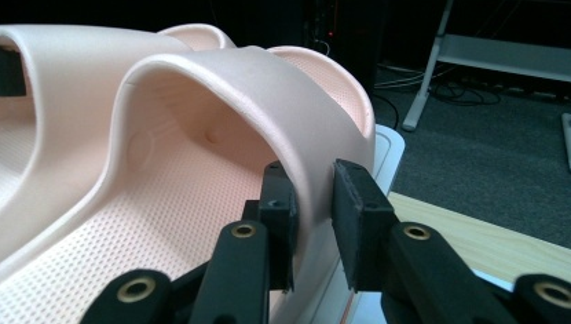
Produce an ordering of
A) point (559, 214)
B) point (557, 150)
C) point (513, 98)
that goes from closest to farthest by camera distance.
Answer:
point (559, 214) → point (557, 150) → point (513, 98)

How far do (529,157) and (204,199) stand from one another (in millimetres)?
1767

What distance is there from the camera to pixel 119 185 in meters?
0.12

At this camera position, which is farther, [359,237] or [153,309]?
[359,237]

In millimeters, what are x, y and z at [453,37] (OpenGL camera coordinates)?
(895, 661, -1589)

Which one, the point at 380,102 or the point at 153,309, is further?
the point at 380,102

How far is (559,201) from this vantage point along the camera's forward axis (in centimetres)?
123.7

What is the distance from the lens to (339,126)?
0.12m

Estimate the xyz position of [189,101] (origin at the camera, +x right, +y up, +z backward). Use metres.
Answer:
(-0.045, 0.028, -0.139)

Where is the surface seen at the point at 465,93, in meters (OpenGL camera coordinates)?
(1.137, 0.435, -1.883)

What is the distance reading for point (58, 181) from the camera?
119 millimetres

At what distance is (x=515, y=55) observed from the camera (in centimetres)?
151.0

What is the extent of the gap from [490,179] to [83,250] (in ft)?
5.21

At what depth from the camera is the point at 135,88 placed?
0.10 metres

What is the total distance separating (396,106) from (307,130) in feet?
6.07

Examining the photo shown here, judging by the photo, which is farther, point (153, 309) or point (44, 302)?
point (44, 302)

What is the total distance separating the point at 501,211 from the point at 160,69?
146.9 cm

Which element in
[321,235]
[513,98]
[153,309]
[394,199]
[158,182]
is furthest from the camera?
[513,98]

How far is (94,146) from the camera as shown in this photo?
0.13m

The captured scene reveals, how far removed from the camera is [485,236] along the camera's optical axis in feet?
1.23

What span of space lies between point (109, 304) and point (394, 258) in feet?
0.18

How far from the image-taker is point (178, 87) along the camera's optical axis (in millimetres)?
122

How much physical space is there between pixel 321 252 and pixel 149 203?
74 millimetres
